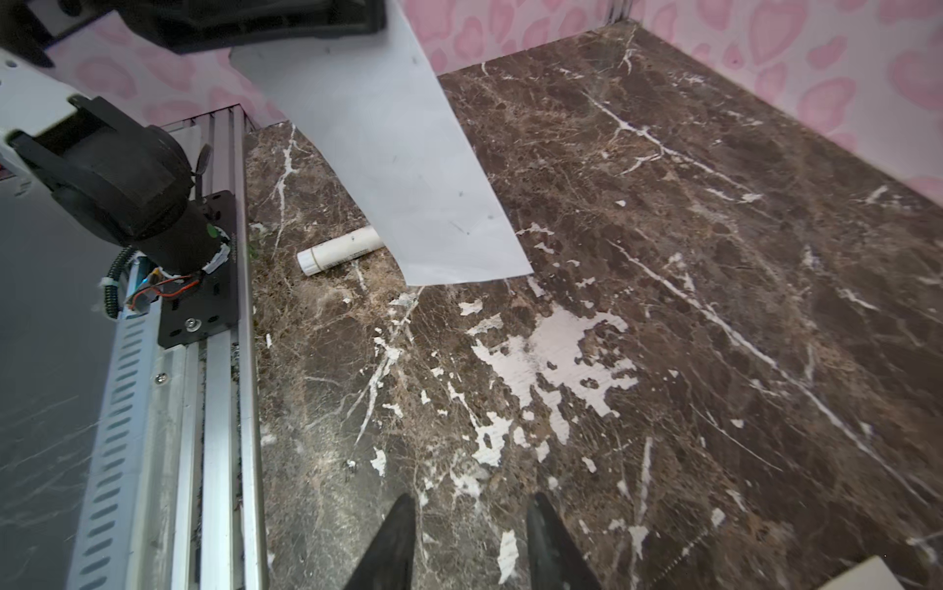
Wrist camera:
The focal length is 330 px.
sideways move to the small white glue stick near x=348, y=247 (m): left 0.121
axial distance tip to the small white glue stick near x=348, y=247 (m): 0.270
